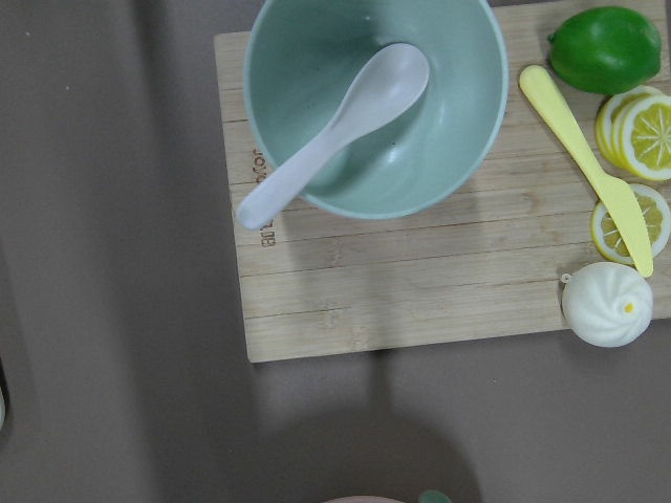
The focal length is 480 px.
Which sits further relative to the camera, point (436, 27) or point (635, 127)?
point (635, 127)

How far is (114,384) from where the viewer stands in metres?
0.365

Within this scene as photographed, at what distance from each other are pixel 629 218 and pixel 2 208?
461 millimetres

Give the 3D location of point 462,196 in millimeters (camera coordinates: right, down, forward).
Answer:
(92, -39, 356)

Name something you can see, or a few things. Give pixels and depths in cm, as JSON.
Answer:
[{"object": "bamboo board", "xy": [419, 284], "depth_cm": 35.8}, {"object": "mint bowl", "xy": [440, 126], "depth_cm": 29.0}]

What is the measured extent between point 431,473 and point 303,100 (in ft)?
0.944

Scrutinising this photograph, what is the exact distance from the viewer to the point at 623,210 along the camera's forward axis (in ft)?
1.152

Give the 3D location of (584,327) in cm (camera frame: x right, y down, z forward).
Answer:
(17.2, 5.4, 33.6)

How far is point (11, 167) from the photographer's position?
0.358m

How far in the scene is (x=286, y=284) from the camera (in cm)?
35.6

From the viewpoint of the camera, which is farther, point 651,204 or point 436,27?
point 651,204

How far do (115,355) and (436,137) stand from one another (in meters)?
0.279

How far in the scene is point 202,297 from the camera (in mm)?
363

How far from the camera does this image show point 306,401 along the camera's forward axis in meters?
0.367

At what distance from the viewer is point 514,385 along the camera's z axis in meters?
0.368

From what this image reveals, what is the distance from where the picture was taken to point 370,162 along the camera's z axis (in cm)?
29.8

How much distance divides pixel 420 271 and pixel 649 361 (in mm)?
190

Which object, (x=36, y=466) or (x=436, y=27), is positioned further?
(x=36, y=466)
